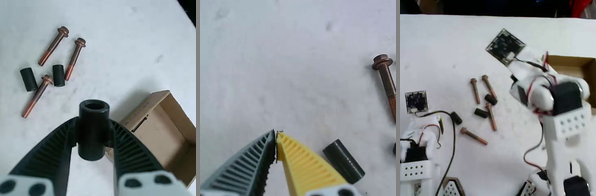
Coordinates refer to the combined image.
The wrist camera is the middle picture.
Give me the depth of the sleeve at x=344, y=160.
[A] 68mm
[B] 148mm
[B] 148mm

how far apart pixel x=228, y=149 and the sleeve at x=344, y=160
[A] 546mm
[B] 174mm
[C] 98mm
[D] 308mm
[C] 98mm

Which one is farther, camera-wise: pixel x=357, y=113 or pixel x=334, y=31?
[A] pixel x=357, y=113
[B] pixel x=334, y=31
[B] pixel x=334, y=31

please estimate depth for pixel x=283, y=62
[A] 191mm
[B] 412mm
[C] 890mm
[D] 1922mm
[A] 191mm

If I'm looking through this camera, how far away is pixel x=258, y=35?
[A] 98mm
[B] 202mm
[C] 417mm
[B] 202mm

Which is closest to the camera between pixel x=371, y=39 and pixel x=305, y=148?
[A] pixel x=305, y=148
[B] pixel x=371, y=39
[A] pixel x=305, y=148

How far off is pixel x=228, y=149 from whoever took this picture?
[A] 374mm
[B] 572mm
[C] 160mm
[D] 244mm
[C] 160mm

